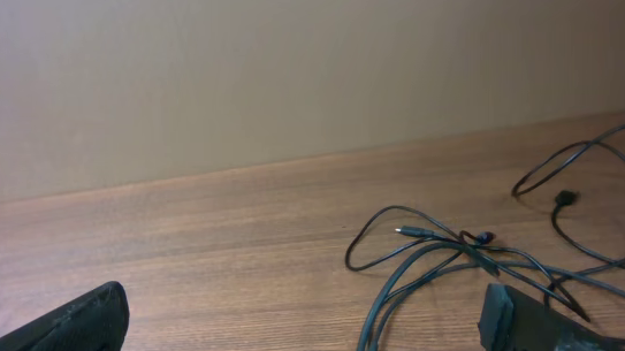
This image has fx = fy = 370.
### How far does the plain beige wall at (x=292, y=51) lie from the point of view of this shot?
Approximately 558 mm.

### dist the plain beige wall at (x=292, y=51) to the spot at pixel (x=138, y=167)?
Approximately 350 mm.

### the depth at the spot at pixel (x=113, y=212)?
Approximately 590 mm.

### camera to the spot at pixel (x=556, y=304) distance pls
Approximately 301 mm.

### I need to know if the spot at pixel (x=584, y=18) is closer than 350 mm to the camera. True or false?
False.

